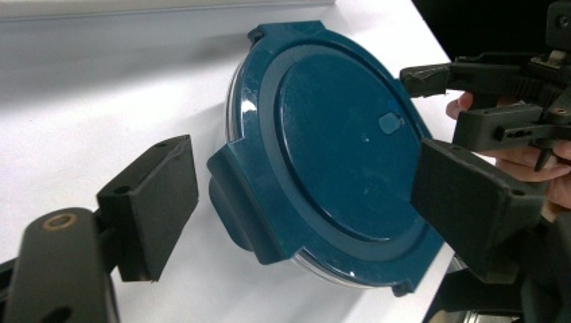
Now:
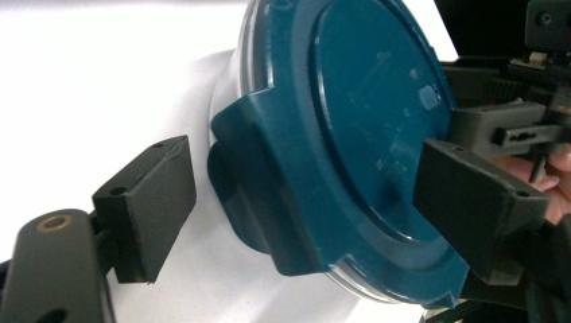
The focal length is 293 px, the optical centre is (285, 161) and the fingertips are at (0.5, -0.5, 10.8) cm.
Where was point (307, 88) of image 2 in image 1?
[273, 133]
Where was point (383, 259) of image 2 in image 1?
[340, 252]
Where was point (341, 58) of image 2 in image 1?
[303, 105]
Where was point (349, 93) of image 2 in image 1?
[308, 131]
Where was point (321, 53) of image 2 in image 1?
[286, 105]
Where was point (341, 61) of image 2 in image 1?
[303, 107]
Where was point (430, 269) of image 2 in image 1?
[391, 262]
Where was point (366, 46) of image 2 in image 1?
[327, 93]
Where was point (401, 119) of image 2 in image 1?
[360, 144]
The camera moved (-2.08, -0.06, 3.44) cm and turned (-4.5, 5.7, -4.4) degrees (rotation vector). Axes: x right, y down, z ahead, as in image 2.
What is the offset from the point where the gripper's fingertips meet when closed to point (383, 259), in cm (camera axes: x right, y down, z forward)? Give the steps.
Same point in image 1: (340, 252)
Lens distortion: small
With the camera's turn undone = (340, 252) rotated by (4.5, -5.7, 4.4) degrees = (303, 229)
Shift in x = 303 - 383 = -80 px
Pixels from centre = 303 - 285 = 18 px
Depth = (focal length * move right - pixels from centre * move ahead) / shift = (293 * (-2.08) - 18 * 3.44) / (-80) = (-609.44 - 61.92) / (-80) = -671.36 / (-80) = 8.4 cm
Right of the camera = (x - centre x) * depth / focal length = (383 - 285) * 8.4 / 293 = 2.8 cm
Down from the camera = (y - centre y) * depth / focal length = (259 - 161) * 8.4 / 293 = 2.8 cm
From the fingertips = (right, down, depth) - fingertips = (2.8, 2.8, 8.4) - (0.5, -0.5, 10.8) = (2.3, 3.3, -2.4) cm
If I closed now, would that point be between the fingertips? no
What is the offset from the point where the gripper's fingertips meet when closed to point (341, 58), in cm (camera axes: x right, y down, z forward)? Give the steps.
Same point in image 1: (303, 105)
Lens distortion: small
With the camera's turn undone = (303, 105) rotated by (4.5, -5.7, 4.4) degrees = (279, 81)
Shift in x = 279 - 341 = -62 px
Pixels from centre = 279 - 285 = -6 px
Depth = (focal length * move right - pixels from centre * move ahead) / shift = (293 * (-2.08) - (-6) * 3.44) / (-62) = (-609.44 - (-20.64)) / (-62) = -588.8 / (-62) = 9.5 cm
Right of the camera = (x - centre x) * depth / focal length = (341 - 285) * 9.5 / 293 = 1.8 cm
Down from the camera = (y - centre y) * depth / focal length = (58 - 161) * 9.5 / 293 = -3.3 cm
From the fingertips = (right, down, depth) - fingertips = (1.8, -3.3, 9.5) - (0.5, -0.5, 10.8) = (1.3, -2.8, -1.3) cm
If I closed now, would that point be between the fingertips? no
